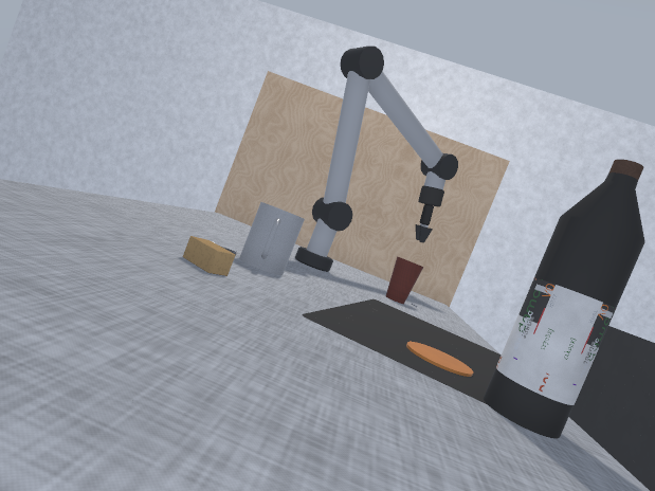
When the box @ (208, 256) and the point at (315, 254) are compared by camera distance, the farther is the point at (315, 254).
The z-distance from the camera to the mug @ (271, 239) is 79.6 centimeters.
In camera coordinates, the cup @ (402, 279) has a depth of 115.0 centimeters.
